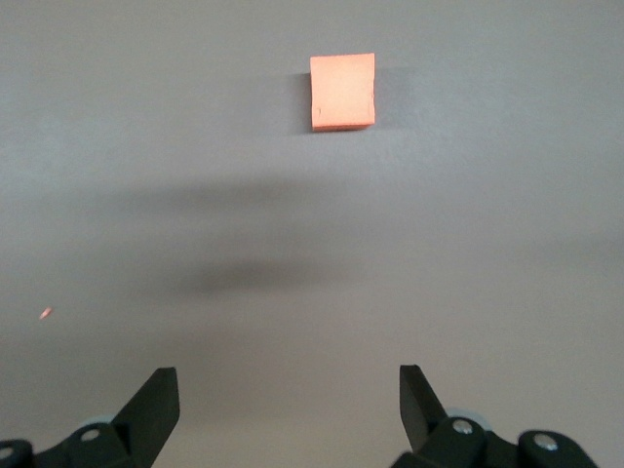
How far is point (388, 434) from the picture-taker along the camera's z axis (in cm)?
48.9

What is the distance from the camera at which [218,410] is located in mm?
485

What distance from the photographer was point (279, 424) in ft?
1.600

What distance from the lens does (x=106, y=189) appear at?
1.409ft

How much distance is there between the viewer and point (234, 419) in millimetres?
487

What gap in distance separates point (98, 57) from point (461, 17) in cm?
38.5

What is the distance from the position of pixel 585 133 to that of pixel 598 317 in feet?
0.725

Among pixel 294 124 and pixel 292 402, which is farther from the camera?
pixel 292 402

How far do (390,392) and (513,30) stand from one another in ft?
1.430

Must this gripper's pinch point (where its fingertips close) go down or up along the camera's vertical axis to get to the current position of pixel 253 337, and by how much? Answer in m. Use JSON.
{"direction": "down", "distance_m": 0.066}

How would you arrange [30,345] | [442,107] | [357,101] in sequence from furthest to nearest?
1. [30,345]
2. [442,107]
3. [357,101]

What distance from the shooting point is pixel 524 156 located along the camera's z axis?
1.361 ft

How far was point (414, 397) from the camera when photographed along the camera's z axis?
0.125 meters

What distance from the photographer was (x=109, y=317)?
46.1 centimetres

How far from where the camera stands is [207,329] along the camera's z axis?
18.19 inches

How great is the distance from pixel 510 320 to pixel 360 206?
0.760ft

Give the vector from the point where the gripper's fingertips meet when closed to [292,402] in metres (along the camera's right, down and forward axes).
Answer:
(-0.018, 0.153, 0.317)

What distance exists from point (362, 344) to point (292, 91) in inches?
12.08

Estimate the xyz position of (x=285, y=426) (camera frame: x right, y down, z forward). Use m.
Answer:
(-0.038, 0.249, 0.488)

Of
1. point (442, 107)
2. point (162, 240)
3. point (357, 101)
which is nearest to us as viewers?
point (357, 101)

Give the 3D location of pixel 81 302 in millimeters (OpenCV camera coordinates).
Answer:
(-285, 82, 458)

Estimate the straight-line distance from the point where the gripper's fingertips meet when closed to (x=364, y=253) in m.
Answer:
0.287

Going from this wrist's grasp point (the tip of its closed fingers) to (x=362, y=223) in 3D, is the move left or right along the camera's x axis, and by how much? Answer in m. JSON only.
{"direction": "right", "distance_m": 0.065}

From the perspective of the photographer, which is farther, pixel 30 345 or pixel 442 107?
pixel 30 345

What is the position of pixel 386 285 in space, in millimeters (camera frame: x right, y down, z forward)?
(85, 59, 447)

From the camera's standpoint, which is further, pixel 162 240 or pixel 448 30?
pixel 162 240

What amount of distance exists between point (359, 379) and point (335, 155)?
0.910ft
